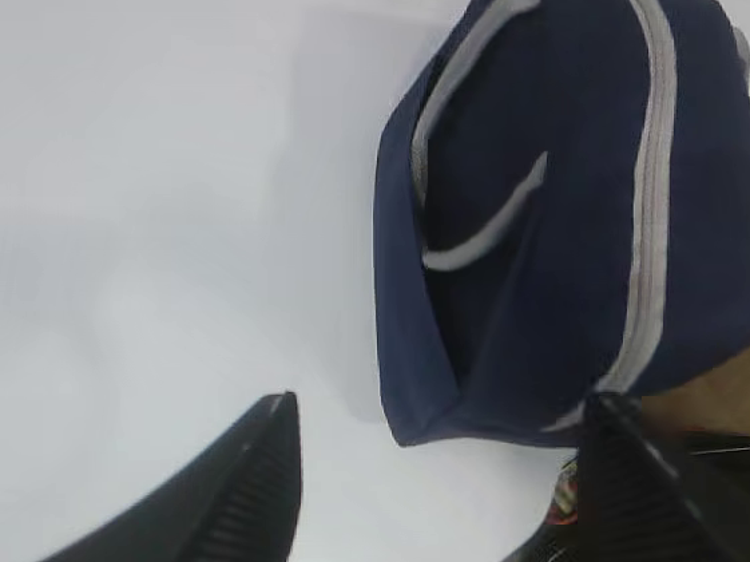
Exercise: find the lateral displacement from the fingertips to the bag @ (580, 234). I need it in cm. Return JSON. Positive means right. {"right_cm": 5.7}
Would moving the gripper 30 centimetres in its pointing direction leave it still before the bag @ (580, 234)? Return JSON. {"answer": false}
